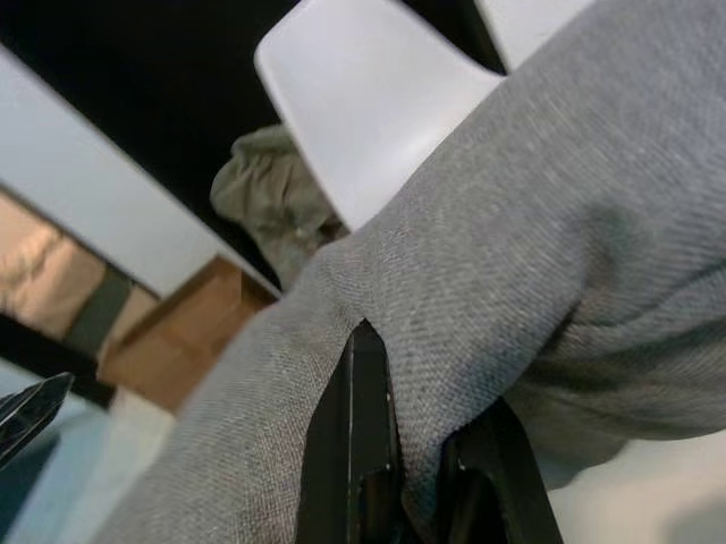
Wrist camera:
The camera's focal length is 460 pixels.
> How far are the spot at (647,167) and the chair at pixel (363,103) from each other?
approx. 92.2 cm
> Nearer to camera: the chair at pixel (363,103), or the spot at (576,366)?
the spot at (576,366)
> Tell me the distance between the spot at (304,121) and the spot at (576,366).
approx. 88.1 cm
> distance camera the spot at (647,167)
approx. 6.7 cm
